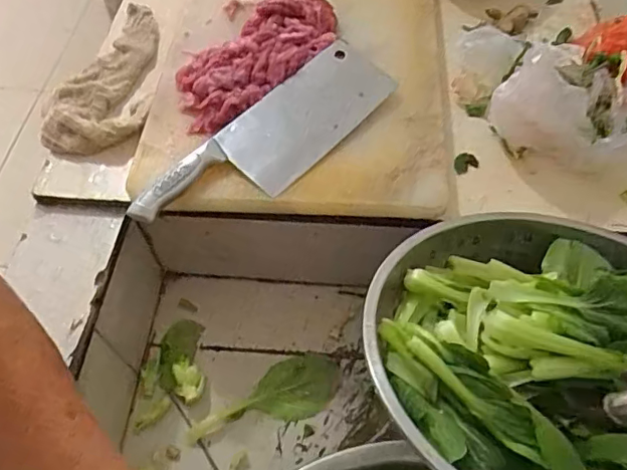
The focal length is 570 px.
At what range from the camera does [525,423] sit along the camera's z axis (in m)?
0.399

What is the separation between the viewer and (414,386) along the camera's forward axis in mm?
416

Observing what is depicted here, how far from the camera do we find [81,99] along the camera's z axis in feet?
2.035

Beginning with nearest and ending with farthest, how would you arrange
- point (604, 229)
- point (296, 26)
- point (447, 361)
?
point (447, 361), point (604, 229), point (296, 26)

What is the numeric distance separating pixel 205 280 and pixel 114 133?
0.640 ft

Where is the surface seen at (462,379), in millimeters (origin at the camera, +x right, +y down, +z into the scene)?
(107, 103, 406)

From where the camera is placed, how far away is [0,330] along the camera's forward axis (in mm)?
314

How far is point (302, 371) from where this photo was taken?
1.954ft

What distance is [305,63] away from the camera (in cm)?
59.5

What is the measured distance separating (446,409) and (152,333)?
354 mm

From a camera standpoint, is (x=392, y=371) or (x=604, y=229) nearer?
(x=392, y=371)

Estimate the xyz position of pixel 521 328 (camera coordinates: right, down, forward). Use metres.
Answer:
(0.153, 0.069, 0.415)

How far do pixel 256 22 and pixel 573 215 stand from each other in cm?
39.9

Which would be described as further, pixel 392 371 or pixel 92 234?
pixel 92 234

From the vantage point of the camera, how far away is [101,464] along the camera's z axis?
317mm

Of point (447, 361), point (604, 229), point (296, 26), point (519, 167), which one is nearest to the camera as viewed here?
point (447, 361)

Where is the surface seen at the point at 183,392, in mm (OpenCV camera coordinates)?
(-133, 161, 581)

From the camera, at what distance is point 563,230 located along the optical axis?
0.522 m

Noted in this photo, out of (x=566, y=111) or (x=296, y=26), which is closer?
(x=566, y=111)

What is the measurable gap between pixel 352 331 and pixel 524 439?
0.247 m

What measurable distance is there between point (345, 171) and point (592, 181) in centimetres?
23.9

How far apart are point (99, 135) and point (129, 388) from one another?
0.263 metres

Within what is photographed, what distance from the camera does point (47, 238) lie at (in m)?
0.557
